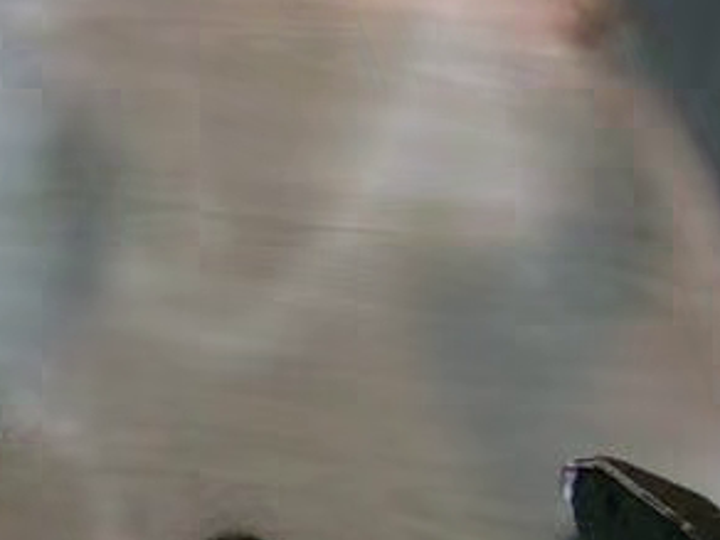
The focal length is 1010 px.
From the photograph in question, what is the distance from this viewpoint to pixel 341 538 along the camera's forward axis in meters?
0.64

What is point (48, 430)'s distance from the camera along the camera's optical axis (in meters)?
0.63

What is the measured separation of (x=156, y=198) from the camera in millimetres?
657

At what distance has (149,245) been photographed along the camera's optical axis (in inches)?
25.73

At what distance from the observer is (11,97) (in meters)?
0.66

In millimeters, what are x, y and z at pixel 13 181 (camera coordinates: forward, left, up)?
(653, 231, 60)

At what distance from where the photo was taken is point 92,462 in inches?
24.86

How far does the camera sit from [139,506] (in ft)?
2.06

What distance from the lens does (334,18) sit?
26.56 inches

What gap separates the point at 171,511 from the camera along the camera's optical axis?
631mm
